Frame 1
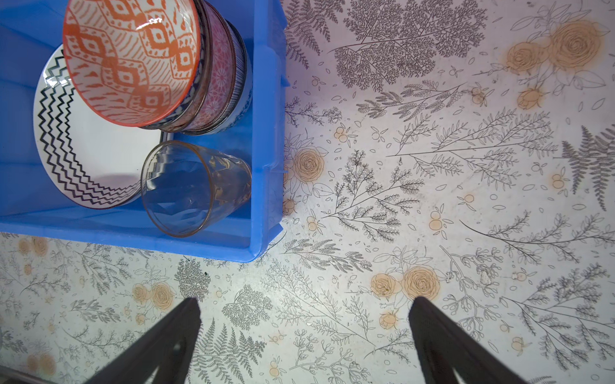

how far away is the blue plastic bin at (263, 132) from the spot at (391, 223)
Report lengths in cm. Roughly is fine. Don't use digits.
Seventeen centimetres

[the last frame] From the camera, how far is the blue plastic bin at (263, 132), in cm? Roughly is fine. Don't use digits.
Eighteen centimetres

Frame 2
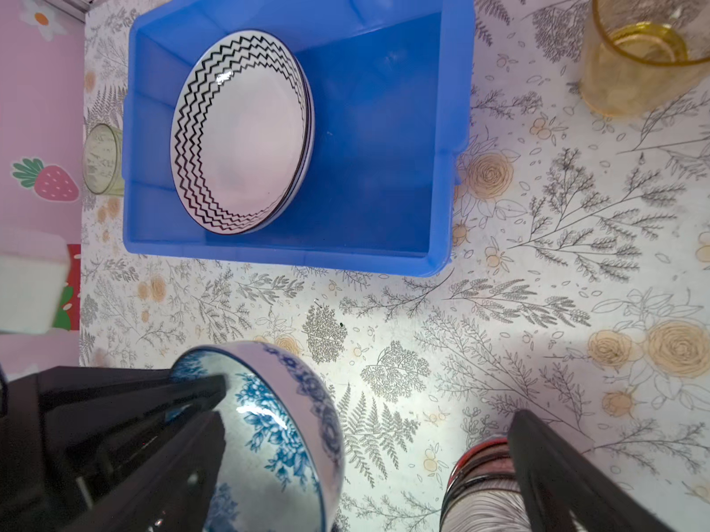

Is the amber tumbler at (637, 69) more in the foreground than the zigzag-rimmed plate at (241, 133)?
Yep

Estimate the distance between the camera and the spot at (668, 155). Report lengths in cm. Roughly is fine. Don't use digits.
Twenty-one centimetres

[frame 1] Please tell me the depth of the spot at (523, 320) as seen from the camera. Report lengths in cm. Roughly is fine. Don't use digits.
Twenty-three centimetres

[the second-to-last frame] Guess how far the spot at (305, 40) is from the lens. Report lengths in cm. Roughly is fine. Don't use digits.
Twenty-six centimetres

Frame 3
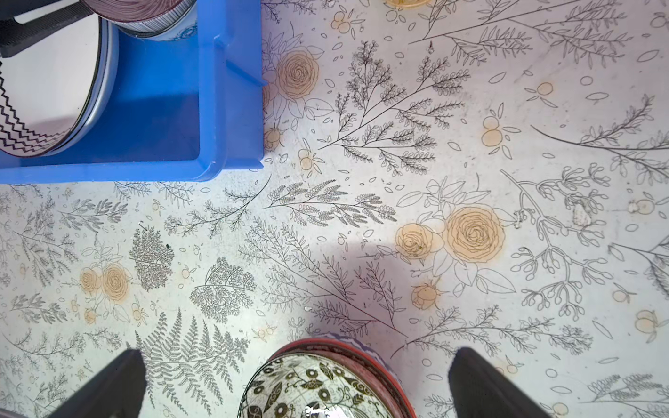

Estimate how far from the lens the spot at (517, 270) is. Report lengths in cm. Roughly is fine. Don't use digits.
Twenty-four centimetres

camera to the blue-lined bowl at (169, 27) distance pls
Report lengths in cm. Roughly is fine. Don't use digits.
Twenty-two centimetres

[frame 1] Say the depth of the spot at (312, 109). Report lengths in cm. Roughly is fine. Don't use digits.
Twenty-seven centimetres

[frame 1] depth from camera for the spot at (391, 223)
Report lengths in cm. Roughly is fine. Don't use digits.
Twenty-five centimetres

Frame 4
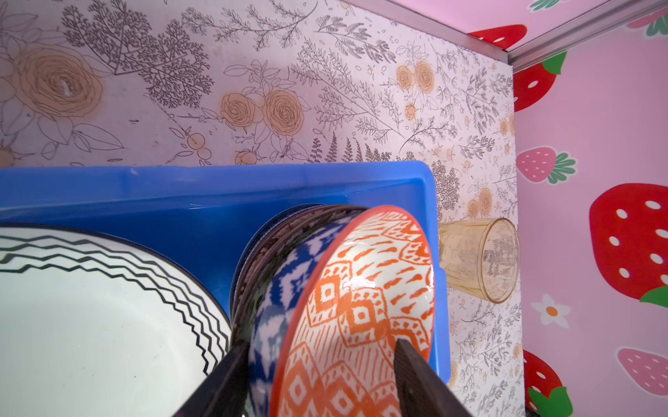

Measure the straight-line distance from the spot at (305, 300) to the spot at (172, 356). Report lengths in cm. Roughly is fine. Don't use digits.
Fifteen centimetres

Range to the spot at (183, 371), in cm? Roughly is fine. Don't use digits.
Sixteen centimetres

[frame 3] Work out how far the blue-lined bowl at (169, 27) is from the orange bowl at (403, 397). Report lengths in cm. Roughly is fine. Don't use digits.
Twenty-nine centimetres

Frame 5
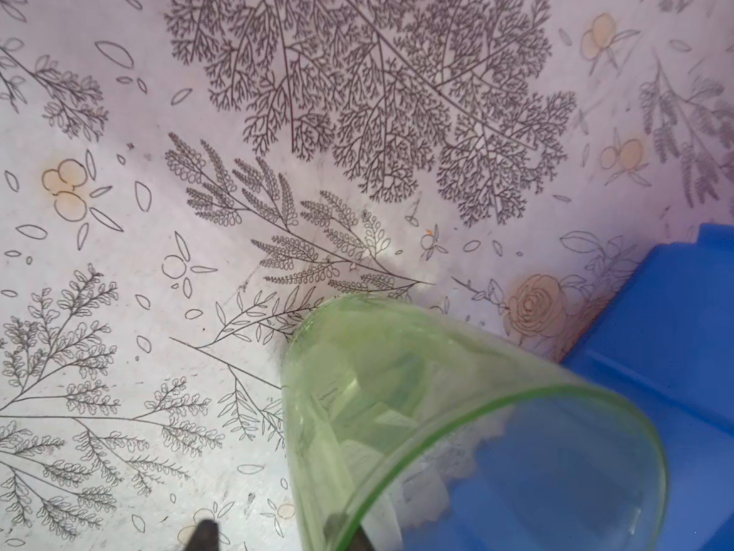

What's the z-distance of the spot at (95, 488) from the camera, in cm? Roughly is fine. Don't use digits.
Fourteen centimetres

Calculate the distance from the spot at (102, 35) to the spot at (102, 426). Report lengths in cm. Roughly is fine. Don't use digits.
Thirteen centimetres

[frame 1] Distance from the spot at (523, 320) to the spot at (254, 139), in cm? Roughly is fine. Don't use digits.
Thirty-two centimetres

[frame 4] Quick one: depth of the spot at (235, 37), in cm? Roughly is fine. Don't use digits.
Twenty centimetres

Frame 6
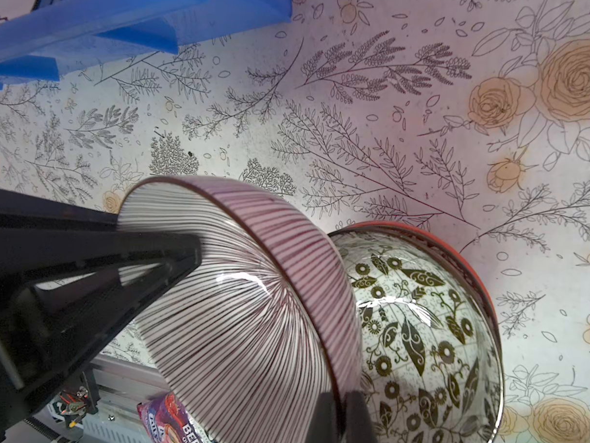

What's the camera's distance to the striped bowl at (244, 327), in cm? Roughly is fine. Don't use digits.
Sixteen centimetres

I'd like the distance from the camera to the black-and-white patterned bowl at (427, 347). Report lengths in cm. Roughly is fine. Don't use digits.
Seventeen centimetres

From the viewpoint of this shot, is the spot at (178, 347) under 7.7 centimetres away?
Nope

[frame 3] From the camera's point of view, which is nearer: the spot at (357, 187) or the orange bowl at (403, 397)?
The orange bowl at (403, 397)

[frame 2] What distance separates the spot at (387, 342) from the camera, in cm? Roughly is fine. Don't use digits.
Thirty-one centimetres

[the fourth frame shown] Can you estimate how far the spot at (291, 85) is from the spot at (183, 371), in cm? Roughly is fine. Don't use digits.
Twenty-three centimetres

